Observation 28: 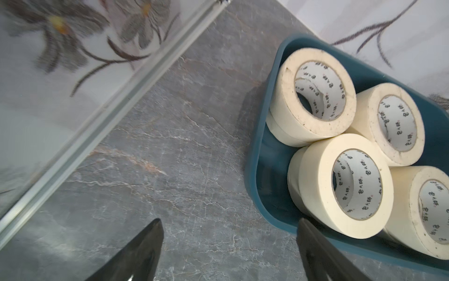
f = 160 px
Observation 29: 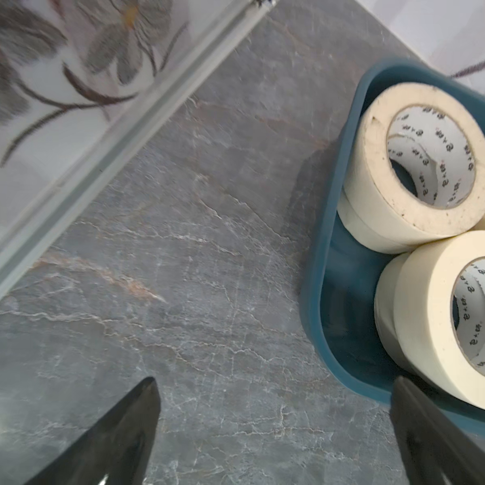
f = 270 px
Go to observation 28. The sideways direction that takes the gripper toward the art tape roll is right.
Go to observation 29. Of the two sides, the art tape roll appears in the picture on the right.
